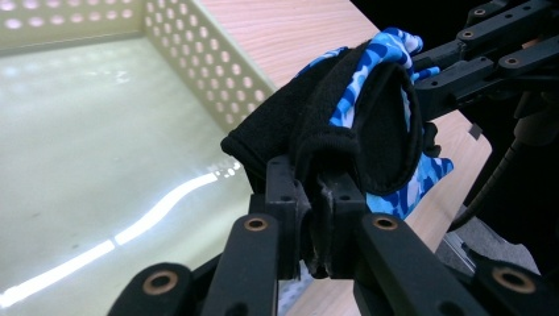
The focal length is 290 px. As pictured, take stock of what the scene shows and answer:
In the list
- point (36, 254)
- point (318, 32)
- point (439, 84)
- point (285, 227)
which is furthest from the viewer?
point (318, 32)

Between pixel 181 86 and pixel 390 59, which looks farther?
pixel 181 86

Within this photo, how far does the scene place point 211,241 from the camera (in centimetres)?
22.1

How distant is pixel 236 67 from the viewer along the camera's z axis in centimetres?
23.5

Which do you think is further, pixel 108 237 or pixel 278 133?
pixel 108 237

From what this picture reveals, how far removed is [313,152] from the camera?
87mm

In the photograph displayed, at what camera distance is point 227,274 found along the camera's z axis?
5.2 cm

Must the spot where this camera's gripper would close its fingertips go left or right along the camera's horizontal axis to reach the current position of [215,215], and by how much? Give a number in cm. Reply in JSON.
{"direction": "left", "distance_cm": 6.2}

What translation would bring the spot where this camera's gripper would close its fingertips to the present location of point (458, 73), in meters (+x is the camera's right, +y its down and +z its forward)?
(0.077, -0.049, 0.024)

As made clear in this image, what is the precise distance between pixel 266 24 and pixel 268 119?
366 mm

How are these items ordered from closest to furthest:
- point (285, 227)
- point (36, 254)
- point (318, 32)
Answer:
point (285, 227)
point (36, 254)
point (318, 32)

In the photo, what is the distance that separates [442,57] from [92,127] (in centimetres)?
24.9

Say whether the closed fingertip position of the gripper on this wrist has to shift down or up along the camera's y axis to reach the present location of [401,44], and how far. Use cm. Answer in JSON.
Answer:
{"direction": "up", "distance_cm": 5.4}

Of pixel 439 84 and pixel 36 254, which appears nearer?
pixel 439 84

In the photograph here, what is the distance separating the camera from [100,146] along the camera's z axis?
0.22 m

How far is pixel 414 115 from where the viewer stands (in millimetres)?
129

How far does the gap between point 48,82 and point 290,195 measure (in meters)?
0.26

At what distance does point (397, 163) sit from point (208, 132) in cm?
19.5

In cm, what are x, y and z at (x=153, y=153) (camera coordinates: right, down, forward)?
(-10.5, -0.4, 23.7)

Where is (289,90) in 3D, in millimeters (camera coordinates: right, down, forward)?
(4, -27, 114)

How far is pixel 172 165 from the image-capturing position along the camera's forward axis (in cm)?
24.0

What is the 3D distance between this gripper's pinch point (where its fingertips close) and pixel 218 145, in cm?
17.0

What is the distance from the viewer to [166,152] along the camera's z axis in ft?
0.80

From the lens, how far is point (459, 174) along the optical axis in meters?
0.42

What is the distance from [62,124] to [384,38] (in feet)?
0.77

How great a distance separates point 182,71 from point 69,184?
144 mm

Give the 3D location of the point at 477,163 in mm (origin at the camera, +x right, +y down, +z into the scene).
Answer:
(323, 9, 462)
